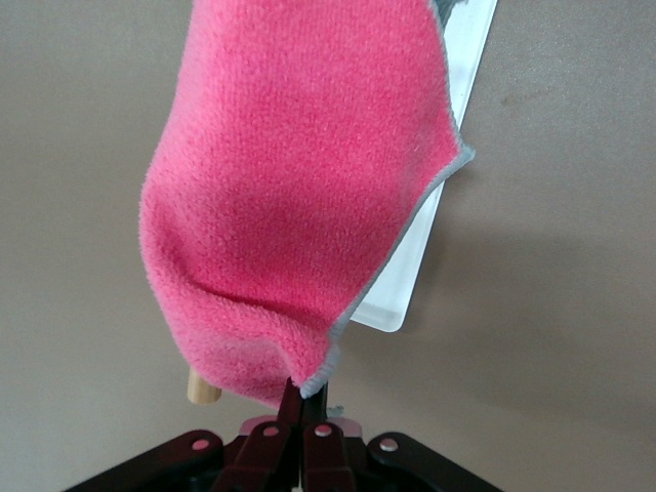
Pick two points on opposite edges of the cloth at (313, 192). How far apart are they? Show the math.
Actual size ≈ 9.6 cm
Edges: (156, 149), (411, 220)
Size in pixels = √((411 - 156)² + (220 - 149)²) = 265 px
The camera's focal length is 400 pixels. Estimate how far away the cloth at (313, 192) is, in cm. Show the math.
Distance from the camera = focal length · actual size / size in pixels = 400 · 9.6 / 265 = 14.5 cm
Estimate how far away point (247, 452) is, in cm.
10.6
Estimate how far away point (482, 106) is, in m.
0.23
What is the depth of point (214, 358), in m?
0.14
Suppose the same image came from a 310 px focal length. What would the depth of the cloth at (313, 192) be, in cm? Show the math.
Distance from the camera = focal length · actual size / size in pixels = 310 · 9.6 / 265 = 11.2 cm
